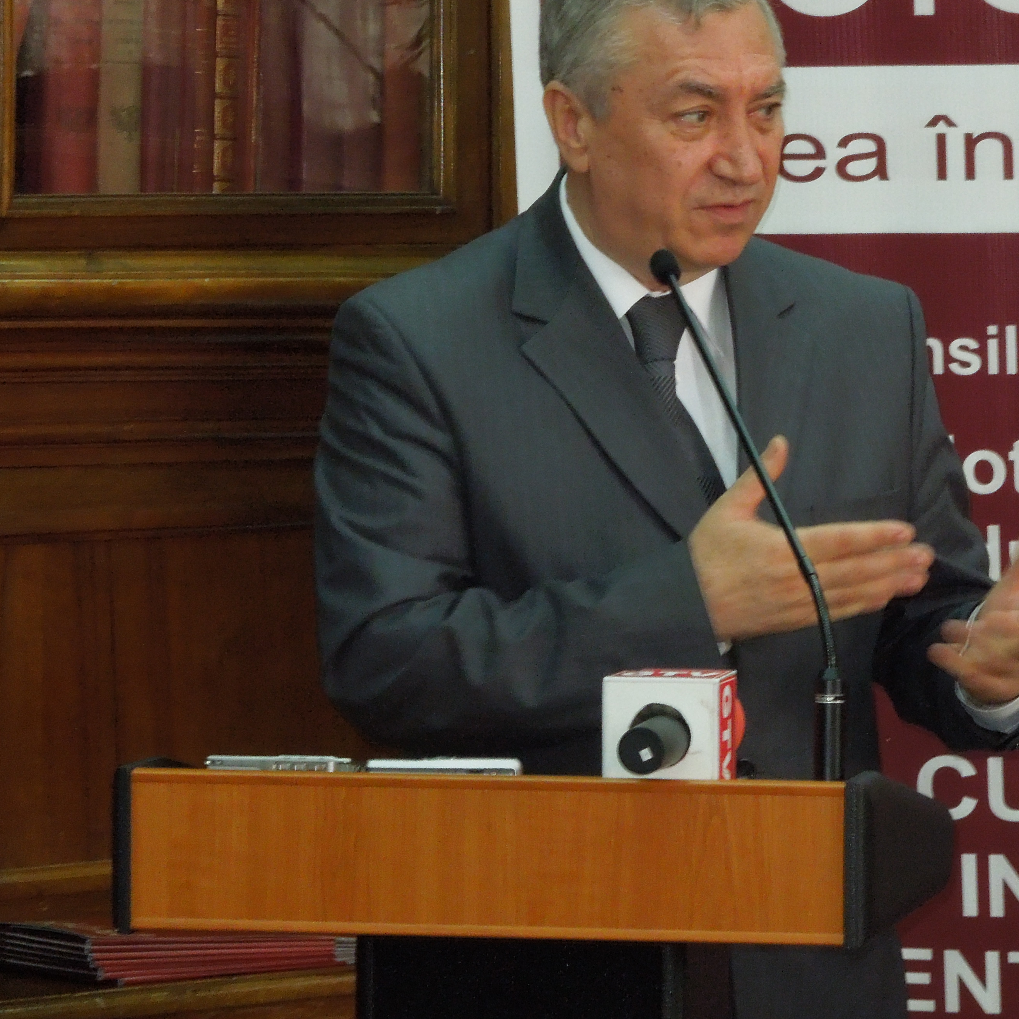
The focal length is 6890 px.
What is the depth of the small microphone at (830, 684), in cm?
456.0
